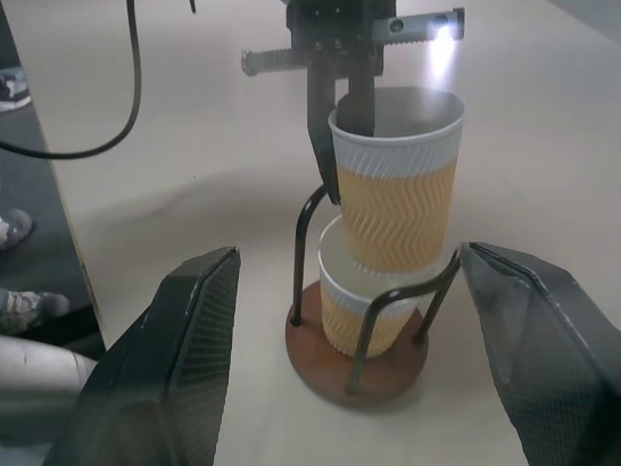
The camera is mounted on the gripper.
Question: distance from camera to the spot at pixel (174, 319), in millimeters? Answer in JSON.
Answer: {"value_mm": 69}

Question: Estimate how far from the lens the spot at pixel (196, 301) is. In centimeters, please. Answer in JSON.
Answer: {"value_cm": 7.3}

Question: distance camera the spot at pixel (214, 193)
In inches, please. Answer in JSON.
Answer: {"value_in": 16.0}

